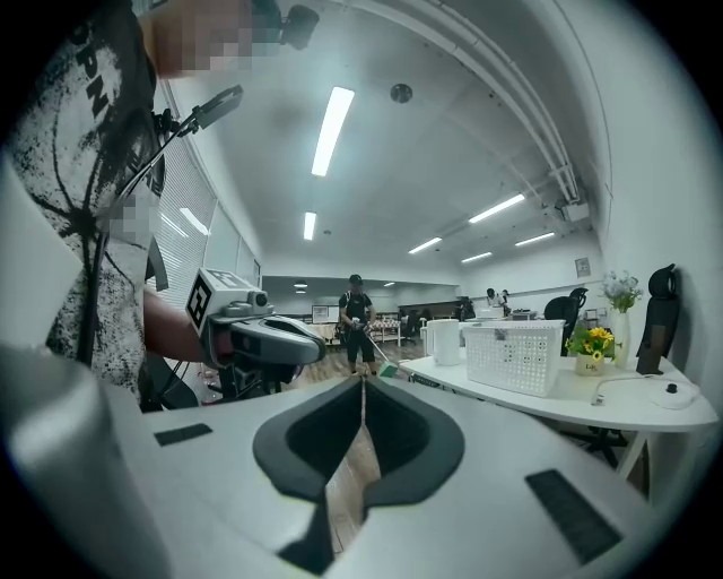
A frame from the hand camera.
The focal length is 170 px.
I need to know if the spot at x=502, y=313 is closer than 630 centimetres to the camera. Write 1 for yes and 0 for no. 1
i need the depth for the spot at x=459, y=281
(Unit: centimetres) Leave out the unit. 667.6
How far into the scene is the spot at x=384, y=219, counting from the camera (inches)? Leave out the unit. 183.5
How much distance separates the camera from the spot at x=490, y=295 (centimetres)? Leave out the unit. 391.8
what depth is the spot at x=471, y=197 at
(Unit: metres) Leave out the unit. 3.405
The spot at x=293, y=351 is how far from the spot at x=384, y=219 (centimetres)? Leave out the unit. 501.9
